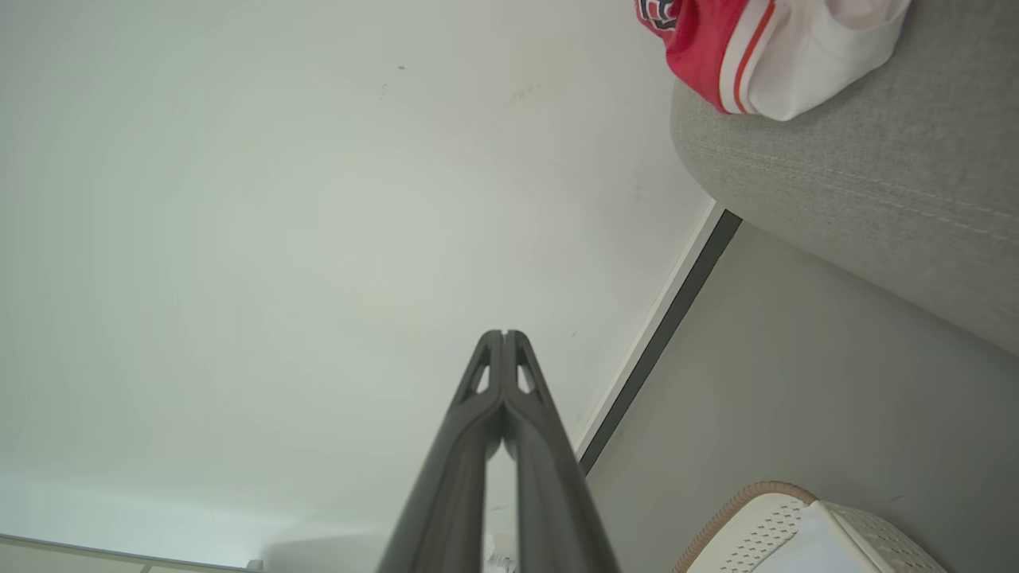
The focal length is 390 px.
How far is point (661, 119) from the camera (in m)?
0.566
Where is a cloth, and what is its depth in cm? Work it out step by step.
Pixel: (766, 54)
Edge pixels: (666, 60), (886, 60)
Apparent span = 886 − 666 = 220 px
Actual span ≈ 10.8 cm
Distance from the camera = focal length × actual span ÷ apparent span = 390 × 10.8 ÷ 220 = 19.1 cm
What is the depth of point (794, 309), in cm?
54.2
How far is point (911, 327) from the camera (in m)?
0.400
